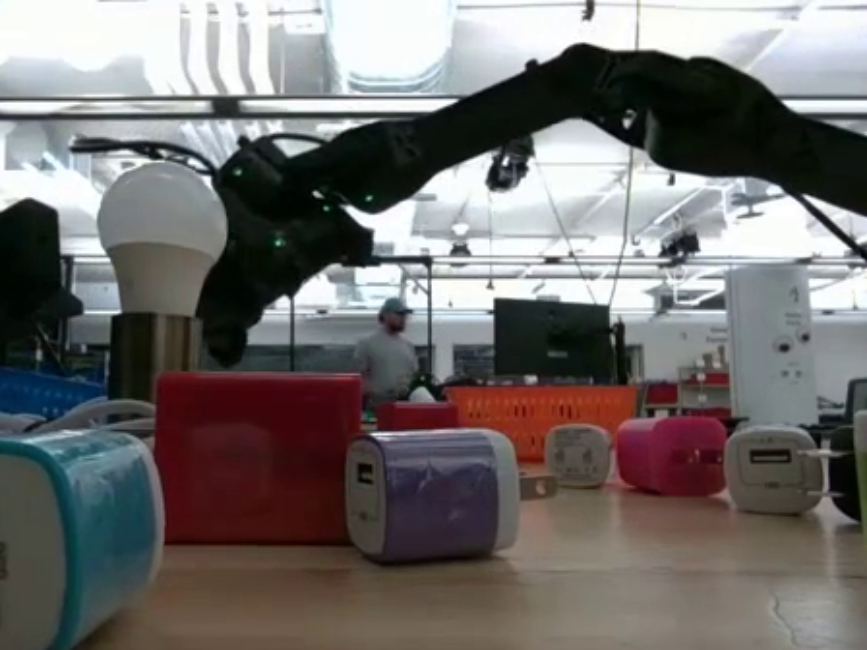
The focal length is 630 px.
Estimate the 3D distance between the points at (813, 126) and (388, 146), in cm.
29.4
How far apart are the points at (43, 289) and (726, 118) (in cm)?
45.2
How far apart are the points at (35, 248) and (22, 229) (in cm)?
1.4
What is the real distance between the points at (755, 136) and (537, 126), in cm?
15.5
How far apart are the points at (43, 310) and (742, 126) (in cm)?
48.4
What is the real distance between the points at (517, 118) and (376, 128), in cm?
11.2
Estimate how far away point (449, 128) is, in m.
0.505
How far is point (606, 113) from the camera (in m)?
0.506
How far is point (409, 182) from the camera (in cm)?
53.7
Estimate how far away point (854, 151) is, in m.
0.410
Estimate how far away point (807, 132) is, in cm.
42.0
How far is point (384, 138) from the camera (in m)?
0.511
